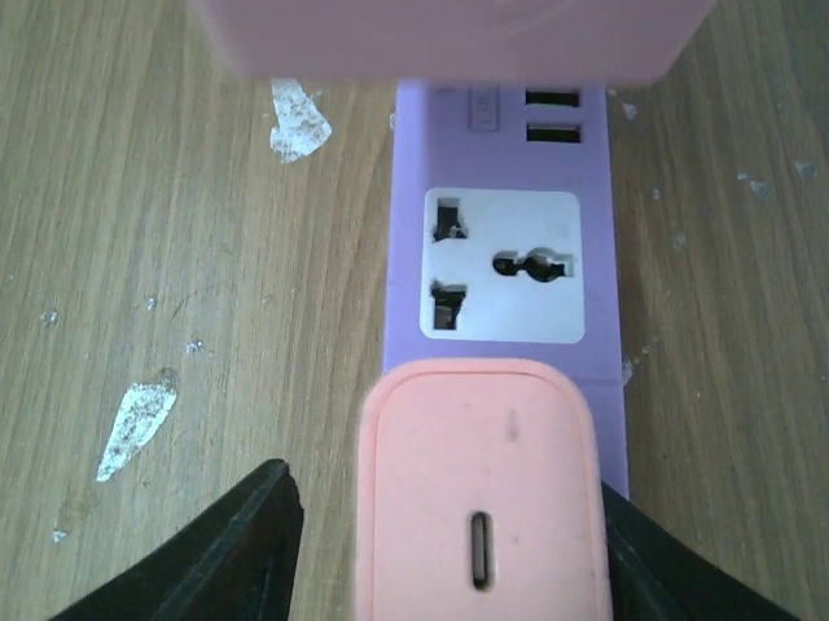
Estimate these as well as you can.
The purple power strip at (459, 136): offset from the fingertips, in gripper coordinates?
right: 9 mm, up: 57 mm, forward: 49 mm

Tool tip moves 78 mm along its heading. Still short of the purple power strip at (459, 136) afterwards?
no

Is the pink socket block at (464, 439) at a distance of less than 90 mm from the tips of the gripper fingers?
yes

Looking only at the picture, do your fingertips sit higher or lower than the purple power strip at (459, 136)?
lower

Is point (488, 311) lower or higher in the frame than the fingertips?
higher

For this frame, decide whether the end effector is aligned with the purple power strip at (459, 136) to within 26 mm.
no

